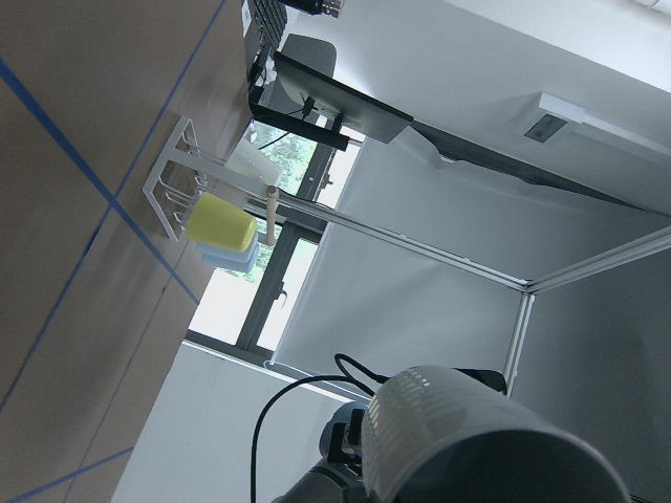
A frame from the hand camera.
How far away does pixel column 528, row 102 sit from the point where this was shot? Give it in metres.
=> Approx. 2.570 m.
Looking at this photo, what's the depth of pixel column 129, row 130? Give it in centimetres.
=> Approx. 58.3 cm.
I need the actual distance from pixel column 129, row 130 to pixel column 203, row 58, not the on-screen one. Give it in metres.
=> Approx. 0.211 m.
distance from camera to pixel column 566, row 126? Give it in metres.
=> Approx. 2.550 m.
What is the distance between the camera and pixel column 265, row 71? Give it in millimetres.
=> Approx. 1511 mm.
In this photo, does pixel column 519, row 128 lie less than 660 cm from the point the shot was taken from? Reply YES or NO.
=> YES.
